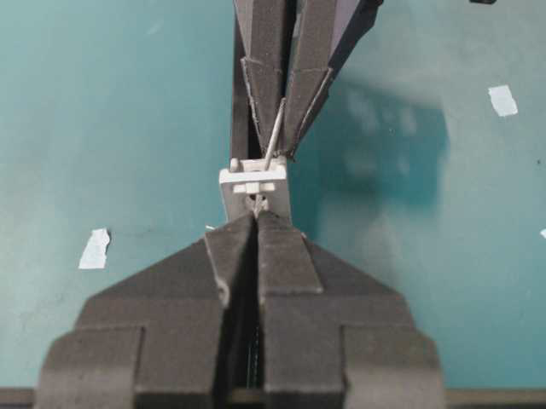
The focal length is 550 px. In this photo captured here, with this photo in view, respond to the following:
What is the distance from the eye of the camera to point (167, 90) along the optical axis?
26.6 cm

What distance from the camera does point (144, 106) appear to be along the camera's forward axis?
26.1cm

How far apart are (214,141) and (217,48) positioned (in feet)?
0.202

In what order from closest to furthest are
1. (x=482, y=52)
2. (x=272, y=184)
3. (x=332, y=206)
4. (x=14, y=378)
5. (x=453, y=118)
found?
(x=272, y=184)
(x=14, y=378)
(x=332, y=206)
(x=453, y=118)
(x=482, y=52)

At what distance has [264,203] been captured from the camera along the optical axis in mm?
177

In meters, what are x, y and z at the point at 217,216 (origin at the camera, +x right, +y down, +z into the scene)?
(-0.021, 0.002, 0.224)

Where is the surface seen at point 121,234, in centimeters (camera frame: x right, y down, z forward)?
(-5.9, 0.9, 22.3)

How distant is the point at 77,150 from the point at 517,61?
0.208m

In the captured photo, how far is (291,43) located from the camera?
17.9cm

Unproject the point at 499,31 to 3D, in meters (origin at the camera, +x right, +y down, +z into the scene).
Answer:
(0.113, -0.090, 0.272)

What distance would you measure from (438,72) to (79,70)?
0.176 meters

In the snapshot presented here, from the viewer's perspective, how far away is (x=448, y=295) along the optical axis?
0.651ft

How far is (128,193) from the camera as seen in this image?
0.768 ft

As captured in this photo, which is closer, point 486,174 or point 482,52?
point 486,174

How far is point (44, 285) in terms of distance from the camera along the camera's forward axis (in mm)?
213

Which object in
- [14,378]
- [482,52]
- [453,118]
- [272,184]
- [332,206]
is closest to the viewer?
[272,184]

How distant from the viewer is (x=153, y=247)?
0.219m

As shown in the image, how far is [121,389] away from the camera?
6.1 cm

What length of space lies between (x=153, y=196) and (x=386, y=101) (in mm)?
112

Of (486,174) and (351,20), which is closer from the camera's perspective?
(351,20)

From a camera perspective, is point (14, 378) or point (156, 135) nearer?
point (14, 378)

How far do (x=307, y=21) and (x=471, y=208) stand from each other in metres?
0.101

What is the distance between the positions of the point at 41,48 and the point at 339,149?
16.9cm
